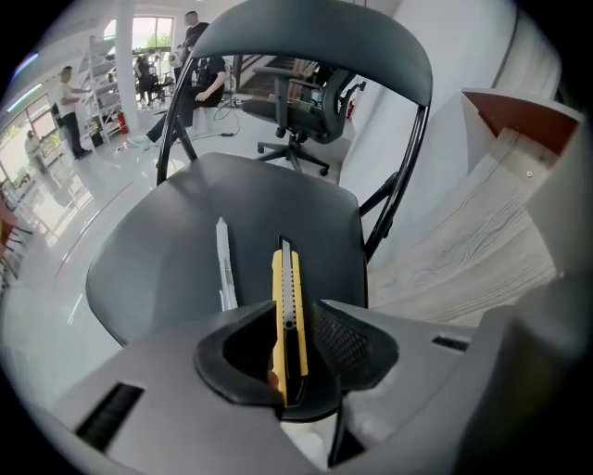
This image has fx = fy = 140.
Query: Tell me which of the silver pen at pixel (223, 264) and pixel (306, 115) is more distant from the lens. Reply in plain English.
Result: Given the silver pen at pixel (223, 264) and pixel (306, 115), the farther one from the lens is pixel (306, 115).
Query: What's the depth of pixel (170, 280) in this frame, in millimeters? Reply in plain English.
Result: The estimated depth of pixel (170, 280) from the camera is 114 mm.
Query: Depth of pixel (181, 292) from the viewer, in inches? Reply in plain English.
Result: The estimated depth of pixel (181, 292) from the camera is 4.4 in.
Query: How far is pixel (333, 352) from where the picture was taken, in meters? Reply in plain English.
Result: The estimated depth of pixel (333, 352) from the camera is 0.072 m.
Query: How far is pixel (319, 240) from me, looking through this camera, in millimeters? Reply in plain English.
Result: The camera is separated from pixel (319, 240) by 199 mm.
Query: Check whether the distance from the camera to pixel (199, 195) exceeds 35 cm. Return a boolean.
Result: false
